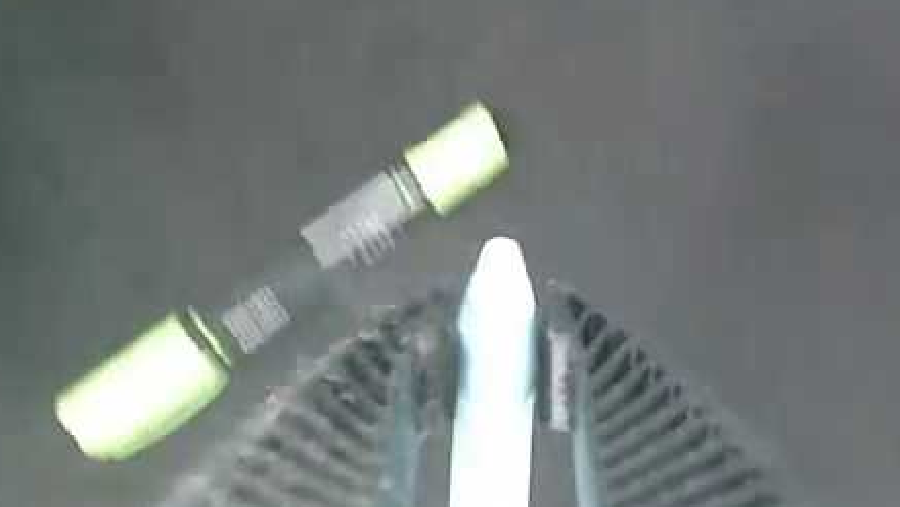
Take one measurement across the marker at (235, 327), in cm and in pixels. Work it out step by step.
Actual size ~ 14.5 cm
Endpoints: (77, 438), (502, 143)
Size in the image = sqrt((502 - 77)**2 + (438 - 143)**2) = 517 px
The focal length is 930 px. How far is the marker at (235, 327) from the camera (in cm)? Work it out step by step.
Distance = focal length * actual size / size in the image = 930 * 14.5 / 517 = 26.1 cm
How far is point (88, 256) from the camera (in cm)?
25.3
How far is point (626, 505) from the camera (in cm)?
9.2
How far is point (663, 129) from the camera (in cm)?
27.7
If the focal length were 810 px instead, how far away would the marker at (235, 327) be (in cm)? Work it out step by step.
Distance = focal length * actual size / size in the image = 810 * 14.5 / 517 = 22.7 cm
